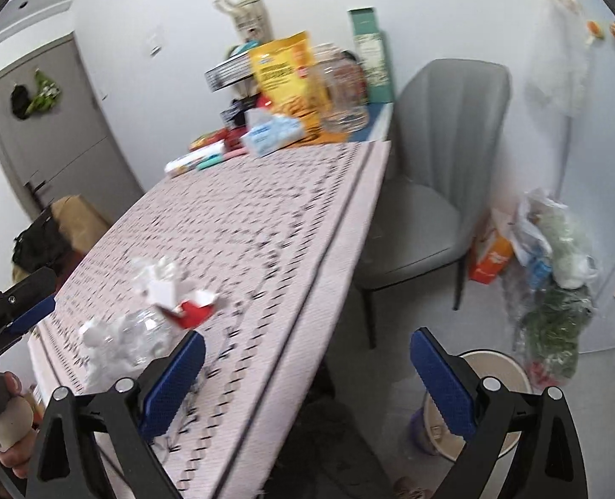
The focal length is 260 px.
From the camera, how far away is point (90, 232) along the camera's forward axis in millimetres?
661

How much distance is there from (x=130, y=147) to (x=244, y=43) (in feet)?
4.207

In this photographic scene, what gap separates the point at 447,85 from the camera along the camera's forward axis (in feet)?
1.964

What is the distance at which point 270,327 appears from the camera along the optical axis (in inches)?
9.23

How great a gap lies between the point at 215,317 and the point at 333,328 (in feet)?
0.409

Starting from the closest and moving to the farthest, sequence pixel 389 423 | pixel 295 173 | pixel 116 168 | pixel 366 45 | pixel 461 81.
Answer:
pixel 295 173
pixel 461 81
pixel 366 45
pixel 389 423
pixel 116 168

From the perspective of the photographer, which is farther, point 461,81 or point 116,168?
point 116,168

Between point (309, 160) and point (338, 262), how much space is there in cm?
29.3

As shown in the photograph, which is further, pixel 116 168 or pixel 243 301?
pixel 116 168

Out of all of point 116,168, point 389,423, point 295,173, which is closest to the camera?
point 295,173

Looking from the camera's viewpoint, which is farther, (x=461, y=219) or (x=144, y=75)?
(x=144, y=75)

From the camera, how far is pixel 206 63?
3.020 ft

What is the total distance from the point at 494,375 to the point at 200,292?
60.0 cm

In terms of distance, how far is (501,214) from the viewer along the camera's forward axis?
87.1 centimetres

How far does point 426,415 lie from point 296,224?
1.345 feet

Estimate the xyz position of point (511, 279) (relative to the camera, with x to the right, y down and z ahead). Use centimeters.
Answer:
(84.0, 11.5, 83.2)

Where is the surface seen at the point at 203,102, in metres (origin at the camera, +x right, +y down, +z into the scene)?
(-0.517, -0.738, 1.080)

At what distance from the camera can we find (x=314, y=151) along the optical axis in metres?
0.530

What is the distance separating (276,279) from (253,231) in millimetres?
109

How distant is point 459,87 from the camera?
0.565 meters

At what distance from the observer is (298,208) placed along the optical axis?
14.63 inches

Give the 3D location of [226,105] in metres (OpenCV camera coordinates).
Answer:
(-0.381, -0.684, 1.062)

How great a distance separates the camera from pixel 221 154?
65.3 centimetres
